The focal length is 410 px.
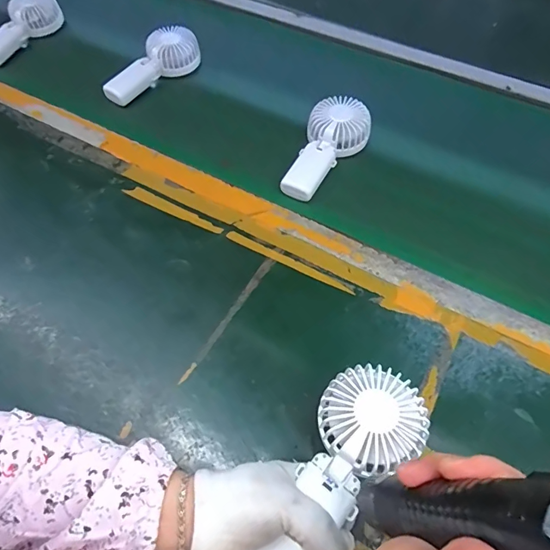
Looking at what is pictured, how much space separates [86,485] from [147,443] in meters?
0.051

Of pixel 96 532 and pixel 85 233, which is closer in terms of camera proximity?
pixel 96 532

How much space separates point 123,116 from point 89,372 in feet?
1.494

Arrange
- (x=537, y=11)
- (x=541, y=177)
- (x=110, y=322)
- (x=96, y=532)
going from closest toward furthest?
(x=96, y=532) → (x=110, y=322) → (x=541, y=177) → (x=537, y=11)

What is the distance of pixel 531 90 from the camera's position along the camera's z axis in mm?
676

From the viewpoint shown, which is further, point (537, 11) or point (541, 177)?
point (537, 11)

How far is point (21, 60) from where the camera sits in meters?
0.723

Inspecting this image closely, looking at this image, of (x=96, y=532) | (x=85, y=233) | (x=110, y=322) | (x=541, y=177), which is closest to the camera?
(x=96, y=532)

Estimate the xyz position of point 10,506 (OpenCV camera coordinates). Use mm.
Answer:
(-191, 167, 287)

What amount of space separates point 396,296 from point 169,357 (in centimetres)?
25.9

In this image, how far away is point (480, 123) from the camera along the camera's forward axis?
61.6 cm

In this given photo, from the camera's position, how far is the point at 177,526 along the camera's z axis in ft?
0.929

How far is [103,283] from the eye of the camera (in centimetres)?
45.7

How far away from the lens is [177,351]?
426 mm

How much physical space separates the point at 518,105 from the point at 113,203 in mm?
590

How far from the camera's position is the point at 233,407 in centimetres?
39.6

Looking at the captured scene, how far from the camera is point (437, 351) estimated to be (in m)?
0.436

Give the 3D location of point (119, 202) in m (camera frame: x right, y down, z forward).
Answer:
(-0.201, -0.093, 0.522)

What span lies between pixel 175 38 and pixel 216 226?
1.180 feet

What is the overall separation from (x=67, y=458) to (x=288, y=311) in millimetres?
243

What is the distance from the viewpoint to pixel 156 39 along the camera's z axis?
0.670 metres

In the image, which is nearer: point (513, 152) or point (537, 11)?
point (513, 152)

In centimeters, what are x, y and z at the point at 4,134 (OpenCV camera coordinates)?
(-39.2, -20.5, 58.0)
